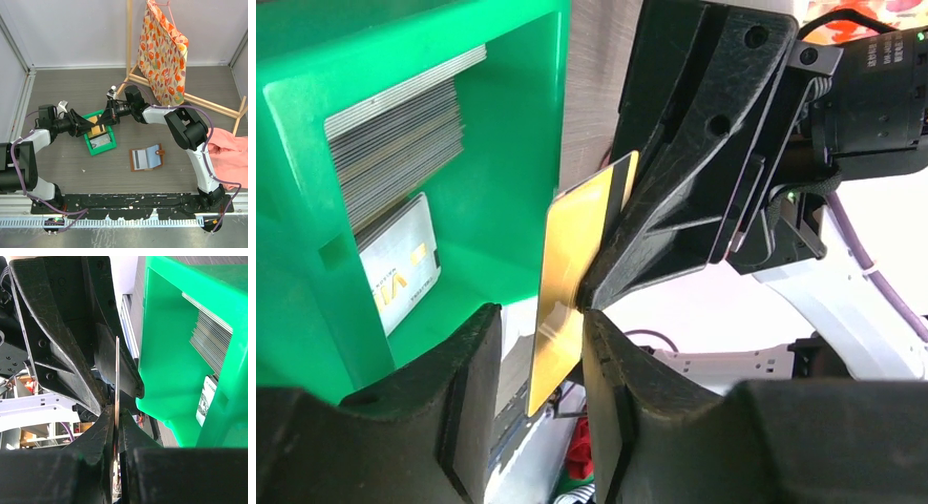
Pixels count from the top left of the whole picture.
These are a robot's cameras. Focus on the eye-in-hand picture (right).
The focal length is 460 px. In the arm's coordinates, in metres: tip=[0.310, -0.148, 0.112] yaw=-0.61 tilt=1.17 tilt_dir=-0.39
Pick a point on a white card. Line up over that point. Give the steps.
White card: pixel (400, 268)
Where the gripper would land: (538, 309)
Gap right in the image ~ 0.026 m, after correcting for the viewing angle (in raw pixels, the point is left of the landing spot)
Gap up in the image ~ -0.030 m, after correcting for the viewing angle (in raw pixels, the point is above the landing spot)
Image right, in the arm's axes = (cos(yaw), sin(yaw)) = (cos(-0.61), sin(-0.61)) = (0.820, -0.573)
Image up, in the arm's axes = (-sin(yaw), cos(yaw)) = (0.573, 0.820)
Move = gap right * image right + gap up * image up = 0.026 * (0.820, -0.573) + (-0.030) * (0.573, 0.820) = (0.004, -0.039) m
Goal = tip + move = (0.310, -0.148) + (0.004, -0.039) = (0.314, -0.187) m
Length of the move = sqrt(0.004**2 + (-0.039)**2) = 0.039 m
Lined up already (within 0.02 m)? 0.039 >= 0.02, so no
